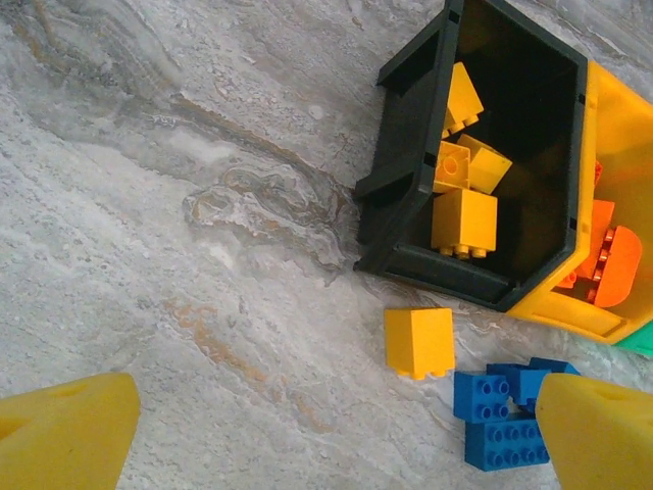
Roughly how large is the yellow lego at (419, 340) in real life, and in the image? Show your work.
Actual size ≈ 4.4 cm
Edges: (418, 308), (421, 379)
Size in pixels = sqrt((421 - 418)^2 + (379 - 308)^2) = 71 px
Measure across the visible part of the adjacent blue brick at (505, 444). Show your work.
Actual size ≈ 3.2 cm
Edges: (503, 421), (508, 467)
Size in pixels = sqrt((508 - 503)^2 + (467 - 421)^2) = 46 px
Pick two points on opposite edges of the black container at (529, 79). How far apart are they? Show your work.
Actual size ≈ 13.0 cm
Edges: (379, 130), (577, 172)
Size in pixels = sqrt((577 - 379)^2 + (172 - 130)^2) = 202 px
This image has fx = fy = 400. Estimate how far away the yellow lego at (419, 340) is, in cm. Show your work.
Distance from the camera = focal length * actual size / size in pixels = 400 * 4.4 / 71 = 24.8 cm
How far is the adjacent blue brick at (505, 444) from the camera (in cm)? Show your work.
Distance from the camera = focal length * actual size / size in pixels = 400 * 3.2 / 46 = 27.8 cm
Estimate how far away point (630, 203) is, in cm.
33.0
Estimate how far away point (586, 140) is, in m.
0.261
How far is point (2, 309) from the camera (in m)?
0.186
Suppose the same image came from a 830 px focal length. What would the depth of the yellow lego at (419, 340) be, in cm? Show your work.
Distance from the camera = focal length * actual size / size in pixels = 830 * 4.4 / 71 = 51.4 cm
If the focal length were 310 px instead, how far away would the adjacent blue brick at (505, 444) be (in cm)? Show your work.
Distance from the camera = focal length * actual size / size in pixels = 310 * 3.2 / 46 = 21.6 cm
